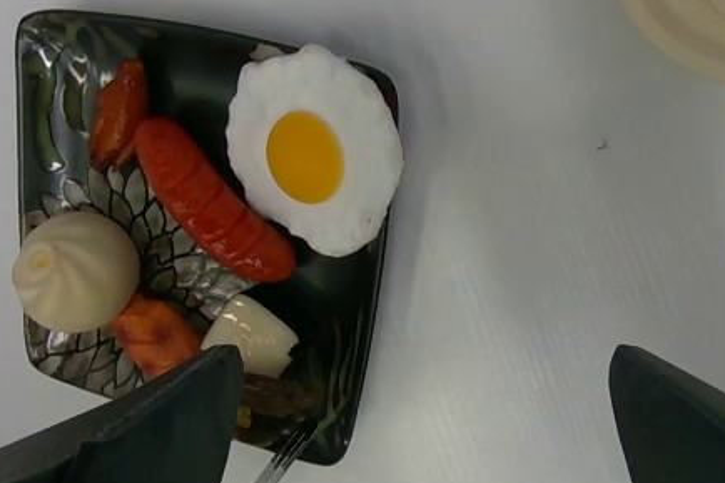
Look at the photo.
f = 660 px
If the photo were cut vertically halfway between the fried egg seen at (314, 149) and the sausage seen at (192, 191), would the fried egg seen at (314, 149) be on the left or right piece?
Right.
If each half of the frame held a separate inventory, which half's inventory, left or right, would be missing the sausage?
Right.
